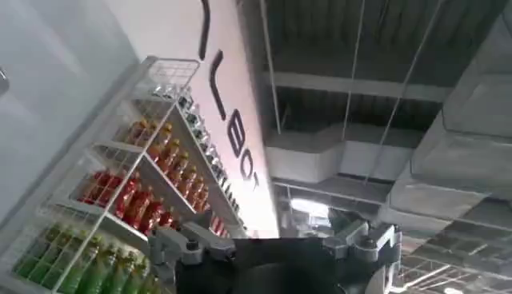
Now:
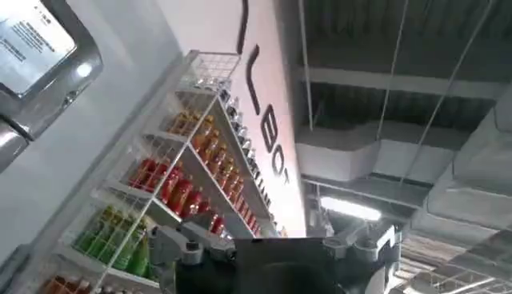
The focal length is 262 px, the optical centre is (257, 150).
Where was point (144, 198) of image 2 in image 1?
[96, 214]
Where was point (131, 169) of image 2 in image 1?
[81, 184]
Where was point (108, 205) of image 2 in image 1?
[55, 224]
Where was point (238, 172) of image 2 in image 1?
[202, 180]
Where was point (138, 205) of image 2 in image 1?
[90, 222]
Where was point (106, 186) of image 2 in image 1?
[53, 203]
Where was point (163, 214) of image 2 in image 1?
[119, 229]
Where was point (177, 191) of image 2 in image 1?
[134, 204]
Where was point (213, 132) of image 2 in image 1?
[172, 140]
